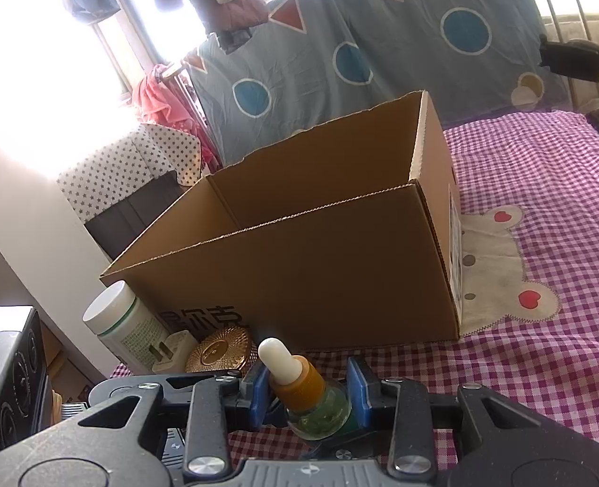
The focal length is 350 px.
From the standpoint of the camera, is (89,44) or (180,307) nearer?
(180,307)

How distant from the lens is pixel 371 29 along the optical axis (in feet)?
4.187

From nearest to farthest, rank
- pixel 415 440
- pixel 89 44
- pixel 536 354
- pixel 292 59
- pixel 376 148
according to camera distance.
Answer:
pixel 415 440 → pixel 536 354 → pixel 376 148 → pixel 292 59 → pixel 89 44

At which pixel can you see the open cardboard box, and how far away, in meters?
(313, 250), 0.194 meters

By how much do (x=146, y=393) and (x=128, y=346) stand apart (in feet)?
0.662

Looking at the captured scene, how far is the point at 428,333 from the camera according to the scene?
203mm

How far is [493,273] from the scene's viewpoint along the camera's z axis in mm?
230

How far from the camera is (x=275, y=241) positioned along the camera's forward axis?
199 millimetres

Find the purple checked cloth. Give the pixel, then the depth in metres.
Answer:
(572, 359), 0.138 metres

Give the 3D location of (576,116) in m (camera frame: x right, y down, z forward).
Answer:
(0.388, -0.194, 0.365)

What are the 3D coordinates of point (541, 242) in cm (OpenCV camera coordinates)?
(18.6, -0.6, 22.8)

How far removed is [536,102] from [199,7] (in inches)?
53.15

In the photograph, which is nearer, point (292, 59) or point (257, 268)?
point (257, 268)

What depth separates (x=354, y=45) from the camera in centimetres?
133.9

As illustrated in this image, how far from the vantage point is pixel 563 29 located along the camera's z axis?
3.155ft

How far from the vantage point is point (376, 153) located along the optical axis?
0.360 m

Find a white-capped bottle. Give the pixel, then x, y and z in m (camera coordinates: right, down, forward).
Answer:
(124, 326), at (-0.138, 0.062, 0.250)

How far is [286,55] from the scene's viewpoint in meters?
1.473

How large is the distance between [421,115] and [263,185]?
0.806 ft

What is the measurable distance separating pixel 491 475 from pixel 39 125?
6.607ft
